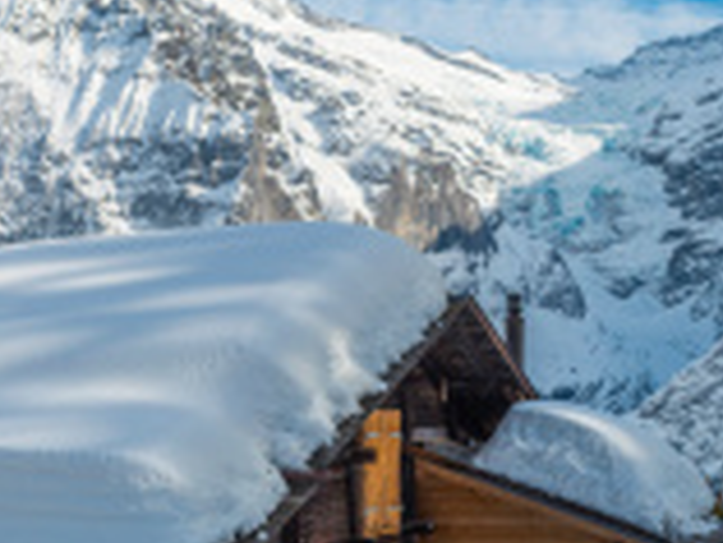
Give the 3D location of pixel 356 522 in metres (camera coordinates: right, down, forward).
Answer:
(-0.10, 3.13, 22.20)

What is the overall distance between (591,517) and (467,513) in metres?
1.74

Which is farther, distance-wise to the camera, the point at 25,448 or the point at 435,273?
the point at 435,273

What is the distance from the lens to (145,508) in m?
17.5

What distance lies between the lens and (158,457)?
17.5 metres

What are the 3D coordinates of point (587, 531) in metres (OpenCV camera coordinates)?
(2.81, 3.33, 23.36)

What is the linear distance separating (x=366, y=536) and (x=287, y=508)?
13.7 feet

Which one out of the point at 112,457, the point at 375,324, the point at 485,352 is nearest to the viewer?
the point at 112,457

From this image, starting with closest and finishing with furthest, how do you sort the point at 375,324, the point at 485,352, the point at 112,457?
the point at 112,457 < the point at 375,324 < the point at 485,352

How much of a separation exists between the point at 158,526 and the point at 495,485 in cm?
693

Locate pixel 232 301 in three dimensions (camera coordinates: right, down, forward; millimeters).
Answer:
(-1527, 357, 20565)

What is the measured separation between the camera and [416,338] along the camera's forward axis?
71.7 ft

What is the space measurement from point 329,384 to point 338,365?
0.37 m

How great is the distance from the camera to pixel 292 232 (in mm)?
23237

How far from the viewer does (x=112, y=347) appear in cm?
1999

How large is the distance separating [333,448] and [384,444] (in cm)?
410

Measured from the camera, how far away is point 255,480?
18.1 m

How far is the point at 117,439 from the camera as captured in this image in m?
17.8

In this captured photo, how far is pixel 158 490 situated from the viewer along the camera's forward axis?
57.1ft

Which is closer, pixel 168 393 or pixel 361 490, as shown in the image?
pixel 168 393

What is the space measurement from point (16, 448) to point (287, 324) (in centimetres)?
363

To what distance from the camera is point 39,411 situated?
737 inches

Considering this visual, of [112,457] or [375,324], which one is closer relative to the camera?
[112,457]
